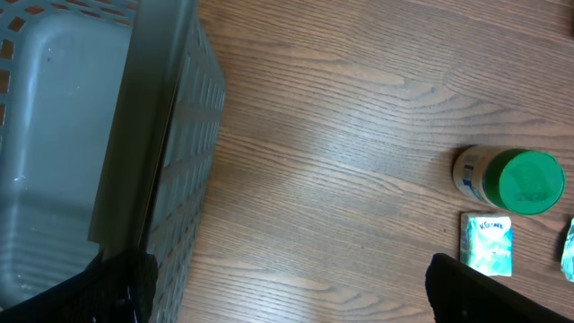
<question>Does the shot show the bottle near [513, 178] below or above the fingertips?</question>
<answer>The bottle near [513, 178] appears above the fingertips in the shot.</answer>
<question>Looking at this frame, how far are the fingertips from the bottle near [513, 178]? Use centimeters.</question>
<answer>The bottle near [513, 178] is 29.4 cm away.</answer>
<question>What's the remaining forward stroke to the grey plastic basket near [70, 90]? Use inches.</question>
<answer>About 11.1 in along the axis.</answer>
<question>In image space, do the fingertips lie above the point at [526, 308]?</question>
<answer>Yes.</answer>
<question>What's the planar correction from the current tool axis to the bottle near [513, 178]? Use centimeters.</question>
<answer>Go 22.3 cm to the right and 6.8 cm down.</answer>
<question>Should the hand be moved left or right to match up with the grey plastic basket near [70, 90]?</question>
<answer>Left for the grey plastic basket near [70, 90].</answer>
